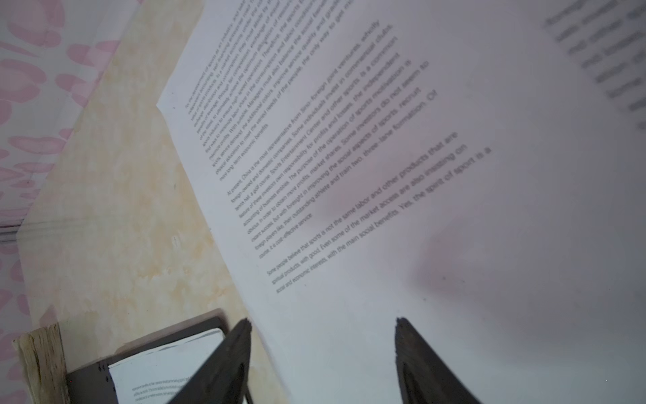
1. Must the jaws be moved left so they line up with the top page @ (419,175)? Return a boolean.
false
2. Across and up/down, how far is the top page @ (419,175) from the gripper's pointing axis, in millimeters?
You'd move 49 mm right and 50 mm up.
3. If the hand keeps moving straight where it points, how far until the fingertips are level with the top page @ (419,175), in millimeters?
About 39 mm, forward only.
